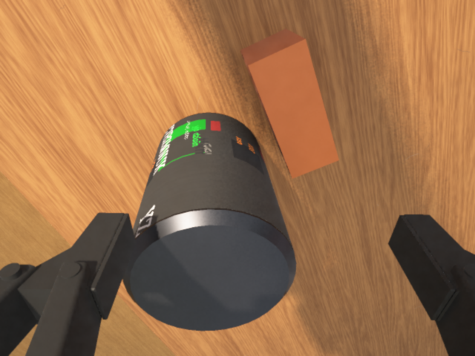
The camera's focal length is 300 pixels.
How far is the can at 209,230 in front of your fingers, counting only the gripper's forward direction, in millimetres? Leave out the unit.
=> 5
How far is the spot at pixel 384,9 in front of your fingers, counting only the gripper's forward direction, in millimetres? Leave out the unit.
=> 125
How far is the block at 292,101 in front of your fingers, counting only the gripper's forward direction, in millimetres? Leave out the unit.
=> 77
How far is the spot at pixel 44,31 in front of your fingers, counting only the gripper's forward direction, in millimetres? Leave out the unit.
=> 109
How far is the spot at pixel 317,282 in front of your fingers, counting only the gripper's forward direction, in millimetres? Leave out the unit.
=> 117
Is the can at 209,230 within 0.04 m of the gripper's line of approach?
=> yes
